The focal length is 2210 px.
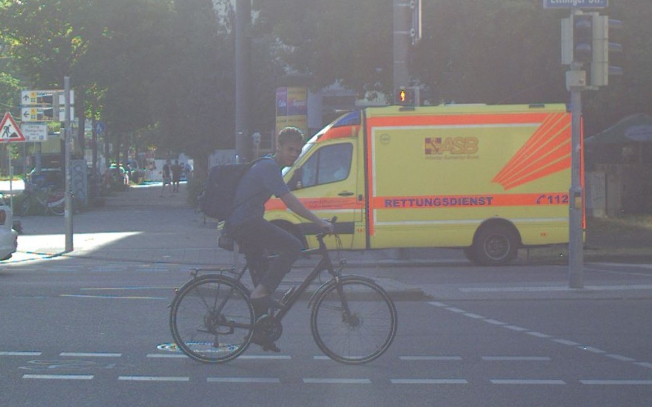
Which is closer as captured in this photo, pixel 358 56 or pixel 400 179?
pixel 400 179

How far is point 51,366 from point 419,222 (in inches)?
805

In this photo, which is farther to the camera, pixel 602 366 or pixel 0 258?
pixel 0 258

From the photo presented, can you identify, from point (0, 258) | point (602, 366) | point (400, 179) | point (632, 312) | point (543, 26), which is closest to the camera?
point (602, 366)

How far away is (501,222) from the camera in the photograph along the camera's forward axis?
37.4m

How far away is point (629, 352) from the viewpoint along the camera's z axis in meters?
18.9

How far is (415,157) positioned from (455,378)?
20561 mm

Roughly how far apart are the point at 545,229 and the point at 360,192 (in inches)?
124

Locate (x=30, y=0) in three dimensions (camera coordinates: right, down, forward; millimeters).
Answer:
(-10209, -6953, 76183)

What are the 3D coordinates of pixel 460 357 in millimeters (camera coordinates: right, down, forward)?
(1114, 1269, 18417)

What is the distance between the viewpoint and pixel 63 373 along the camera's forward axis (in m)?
16.7

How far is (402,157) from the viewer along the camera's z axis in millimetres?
37386

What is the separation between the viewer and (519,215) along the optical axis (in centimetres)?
3749

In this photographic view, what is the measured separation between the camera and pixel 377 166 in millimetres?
37279

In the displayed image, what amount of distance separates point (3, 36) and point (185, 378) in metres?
63.6

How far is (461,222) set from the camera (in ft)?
123

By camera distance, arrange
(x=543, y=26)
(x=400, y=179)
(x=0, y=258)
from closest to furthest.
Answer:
(x=0, y=258)
(x=400, y=179)
(x=543, y=26)

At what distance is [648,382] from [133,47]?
59.9 meters

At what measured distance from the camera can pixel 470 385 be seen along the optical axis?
1635cm

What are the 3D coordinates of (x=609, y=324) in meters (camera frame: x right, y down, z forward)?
(2.72, 1.16, 21.43)

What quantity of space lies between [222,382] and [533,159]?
70.5ft

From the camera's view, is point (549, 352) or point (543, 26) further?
point (543, 26)

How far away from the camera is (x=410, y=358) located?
18453 mm
